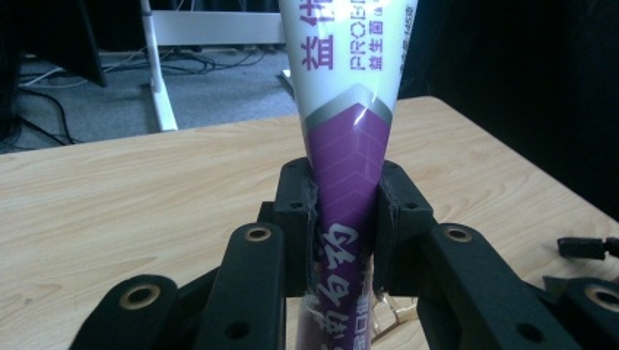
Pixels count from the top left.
The white-and-purple soft plastic toothpaste tube at <348, 131> to the surface at <495, 43>, how far? Answer in a sentence.
The segment joining the white-and-purple soft plastic toothpaste tube at <348, 131> and the surface at <495, 43> has a length of 59.0 in.
What distance separates the white-and-purple soft plastic toothpaste tube at <348, 131> from the camera? Answer in a sentence.
The distance from the camera to the white-and-purple soft plastic toothpaste tube at <348, 131> comes out to 3.2 in.
I need the actual distance from the surface at <263, 133> to the surface at <107, 289>, not the on-screen one. Answer in a sentence.
In the real scene, the surface at <263, 133> and the surface at <107, 289> are separated by 10.7 in, point to point.
Tell me the distance from the viewpoint to the surface at <263, 133>. Answer in a sentence.
From the viewpoint of this photo, the surface at <263, 133> is 18.1 in away.
I want to know how far the surface at <107, 289> is from the camera. Answer in a sentence.
In camera coordinates, the surface at <107, 289> has a depth of 10.3 in.
Say how far the surface at <219, 108> is from the surface at <605, 164>. Answer in a sentence.
The actual distance between the surface at <219, 108> and the surface at <605, 164> is close to 60.3 in.
Depth check: which is nearer the camera, the surface at <605, 164> or the surface at <219, 108>? Answer in a sentence.
For the surface at <605, 164> versus the surface at <219, 108>, closer to the camera is the surface at <605, 164>.
Need depth of the surface at <591, 164> from the camera. Answer in a sentence.
The depth at the surface at <591, 164> is 41.3 in.
